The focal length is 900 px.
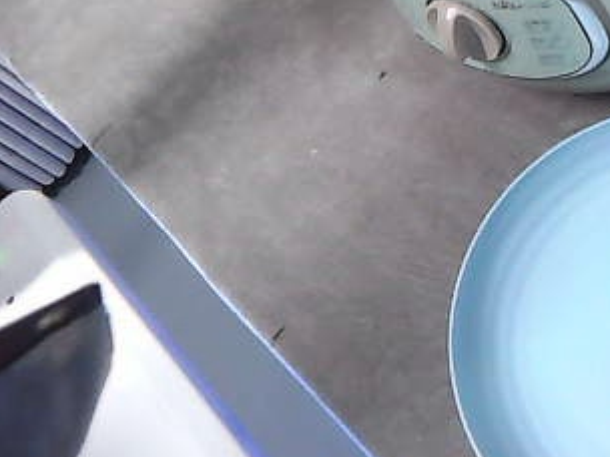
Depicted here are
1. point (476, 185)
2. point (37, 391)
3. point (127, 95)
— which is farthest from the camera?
point (127, 95)

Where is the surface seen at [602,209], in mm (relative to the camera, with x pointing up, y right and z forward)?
(8, 138, 409)

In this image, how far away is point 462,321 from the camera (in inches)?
16.23

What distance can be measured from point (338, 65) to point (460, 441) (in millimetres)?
240

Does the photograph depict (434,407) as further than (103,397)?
No

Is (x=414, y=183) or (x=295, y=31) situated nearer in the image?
(x=414, y=183)

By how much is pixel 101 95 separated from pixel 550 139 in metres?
0.333

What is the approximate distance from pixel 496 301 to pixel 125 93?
327 millimetres

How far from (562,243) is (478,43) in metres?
0.102

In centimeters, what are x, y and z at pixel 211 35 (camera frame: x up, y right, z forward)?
(13.1, -6.3, 61.3)

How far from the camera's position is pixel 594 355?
0.388m

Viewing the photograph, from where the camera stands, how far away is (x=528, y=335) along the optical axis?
0.407 metres

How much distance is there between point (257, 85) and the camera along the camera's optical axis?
1.872 feet

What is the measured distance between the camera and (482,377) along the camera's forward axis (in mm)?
404

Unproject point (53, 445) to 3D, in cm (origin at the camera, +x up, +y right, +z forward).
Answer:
(-2.6, -3.1, 12.1)

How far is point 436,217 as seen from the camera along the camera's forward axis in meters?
0.465

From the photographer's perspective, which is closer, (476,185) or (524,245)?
(524,245)

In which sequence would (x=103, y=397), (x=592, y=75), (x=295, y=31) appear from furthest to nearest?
(x=295, y=31)
(x=103, y=397)
(x=592, y=75)

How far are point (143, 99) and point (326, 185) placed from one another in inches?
6.84

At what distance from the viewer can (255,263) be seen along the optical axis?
0.515 metres

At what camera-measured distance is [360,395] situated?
448 millimetres

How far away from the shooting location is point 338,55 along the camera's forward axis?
546 millimetres

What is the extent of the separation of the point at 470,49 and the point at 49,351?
31.2cm
